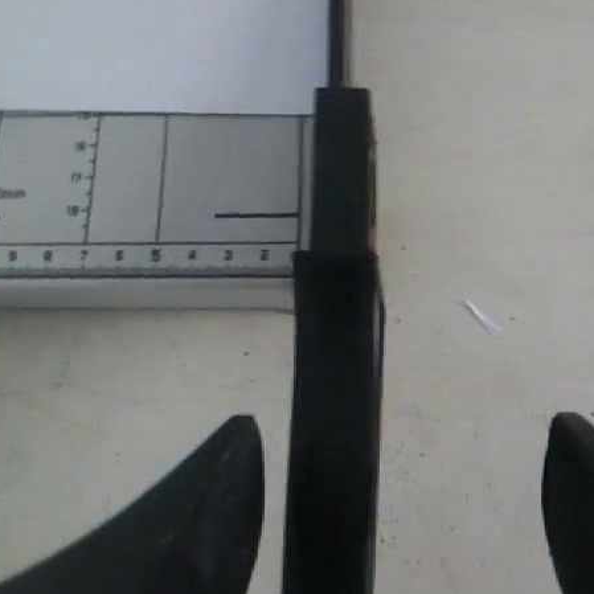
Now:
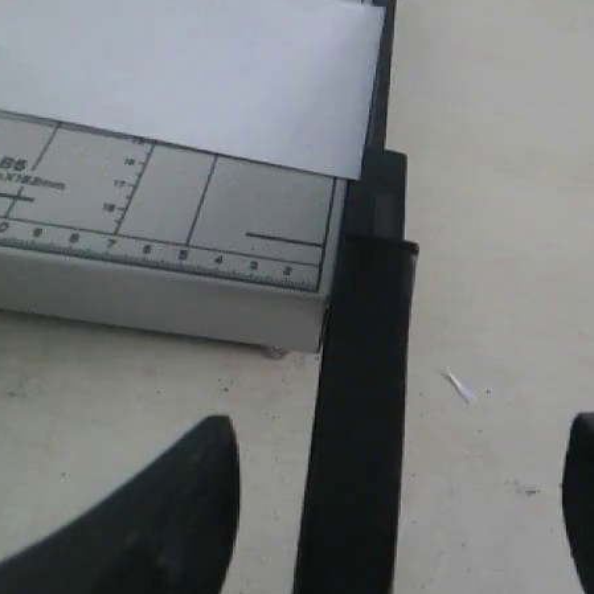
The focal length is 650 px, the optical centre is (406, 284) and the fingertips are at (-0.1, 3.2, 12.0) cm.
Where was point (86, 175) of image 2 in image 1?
[42, 174]
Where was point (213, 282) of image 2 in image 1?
[190, 281]
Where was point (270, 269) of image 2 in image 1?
[246, 256]
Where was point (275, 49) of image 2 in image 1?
out of view
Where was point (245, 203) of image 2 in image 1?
[208, 175]
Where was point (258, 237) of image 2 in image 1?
[228, 217]
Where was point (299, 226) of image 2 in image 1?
[270, 195]
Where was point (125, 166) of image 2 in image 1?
[77, 152]
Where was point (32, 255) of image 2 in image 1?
[12, 283]
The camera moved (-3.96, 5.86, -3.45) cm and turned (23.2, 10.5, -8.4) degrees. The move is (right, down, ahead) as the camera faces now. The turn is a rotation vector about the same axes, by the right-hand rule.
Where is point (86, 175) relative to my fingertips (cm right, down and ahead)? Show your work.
In image 1: (42, 174)
Lens distortion: small
With the camera's turn undone = (42, 174) rotated by (-23.2, -10.5, 8.4) degrees = (-130, 375)
Parallax in x = -130 - 86 = -216 px
Pixels from centre = -130 - 406 = -536 px
Depth = (focal length * move right - pixels from centre * move ahead) / parallax = (650 * (-3.96) - (-536) * (-3.45)) / (-216) = (-2574 - 1849.2) / (-216) = -4423.2 / (-216) = 20.5 cm
Right of the camera = (x - centre x) * depth / focal length = (86 - 406) * 20.5 / 650 = -10.1 cm
Down from the camera = (y - centre y) * depth / focal length = (175 - 284) * 20.5 / 650 = -3.4 cm
Offset = (right, down, depth) - fingertips = (-10.1, -3.4, 20.5) - (-0.1, 3.2, 12.0) = (-10.0, -6.6, 8.5) cm
Between the fingers? no
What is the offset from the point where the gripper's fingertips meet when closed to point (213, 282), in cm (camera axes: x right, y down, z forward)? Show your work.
In image 1: (190, 281)
Lens distortion: small
With the camera's turn undone = (190, 281) rotated by (-23.2, -10.5, 8.4) degrees = (5, 522)
Parallax in y = 522 - 282 = 240 px
Pixels from centre = 522 - 284 = 238 px
Depth = (focal length * move down - pixels from centre * move ahead) / parallax = (650 * 5.86 - 238 * (-3.45)) / 240 = (3809 - (-821.1)) / 240 = 4630.1 / 240 = 19.3 cm
Right of the camera = (x - centre x) * depth / focal length = (213 - 406) * 19.3 / 650 = -5.7 cm
Down from the camera = (y - centre y) * depth / focal length = (282 - 284) * 19.3 / 650 = -0.1 cm
Offset = (right, down, depth) - fingertips = (-5.7, -0.1, 19.3) - (-0.1, 3.2, 12.0) = (-5.6, -3.3, 7.3) cm
Between the fingers? no
